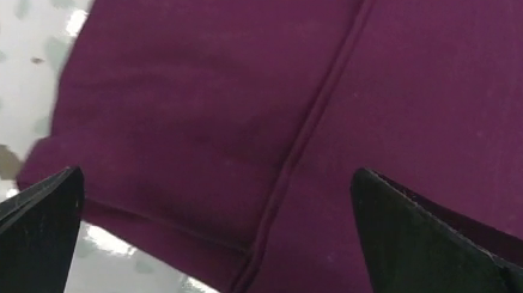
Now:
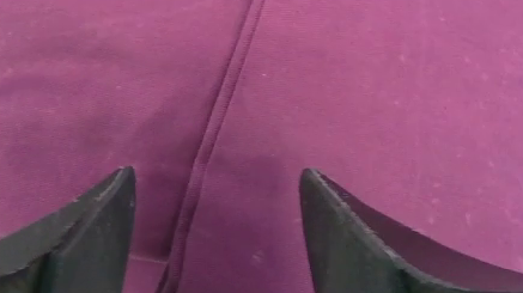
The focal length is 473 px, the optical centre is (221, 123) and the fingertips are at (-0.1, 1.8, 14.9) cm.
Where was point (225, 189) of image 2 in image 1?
[309, 193]
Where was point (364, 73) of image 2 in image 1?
[450, 103]
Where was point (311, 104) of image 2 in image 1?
[396, 126]
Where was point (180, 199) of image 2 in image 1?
[267, 197]
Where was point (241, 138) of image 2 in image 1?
[328, 149]
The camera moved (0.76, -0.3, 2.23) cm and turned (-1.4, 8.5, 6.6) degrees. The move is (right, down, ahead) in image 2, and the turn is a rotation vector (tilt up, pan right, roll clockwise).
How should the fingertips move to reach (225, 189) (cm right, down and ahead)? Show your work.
Same point in image 1: (309, 193)
Lens distortion: small
Corrected for the turn = (309, 193) rotated by (1.4, -8.5, -6.6) degrees = (244, 174)
Parallax in x = 244 - 225 = 19 px
Pixels from centre = 244 - 221 = 23 px
Depth = (focal length * move right - pixels from centre * move ahead) / parallax = (473 * 0.76 - 23 * 2.23) / 19 = (359.48 - 51.29) / 19 = 308.19 / 19 = 16.2 cm
Right of the camera = (x - centre x) * depth / focal length = (225 - 221) * 16.2 / 473 = 0.1 cm
Down from the camera = (y - centre y) * depth / focal length = (189 - 123) * 16.2 / 473 = 2.3 cm
Offset = (right, down, depth) - fingertips = (0.1, 2.3, 16.2) - (-0.1, 1.8, 14.9) = (0.2, 0.5, 1.3) cm
Between the fingers? maybe
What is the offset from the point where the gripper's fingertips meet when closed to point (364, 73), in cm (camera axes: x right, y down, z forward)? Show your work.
Same point in image 1: (450, 103)
Lens distortion: small
Corrected for the turn = (450, 103) rotated by (1.4, -8.5, -6.6) degrees = (365, 72)
Parallax in x = 365 - 364 = 1 px, too small to triangulate
Estimated depth: about 16.9 cm
Right of the camera = (x - centre x) * depth / focal length = (364 - 221) * 16.9 / 473 = 5.1 cm
Down from the camera = (y - centre y) * depth / focal length = (73 - 123) * 16.9 / 473 = -1.8 cm
Offset = (right, down, depth) - fingertips = (5.1, -1.8, 16.9) - (-0.1, 1.8, 14.9) = (5.2, -3.6, 2.0) cm
Between the fingers? no
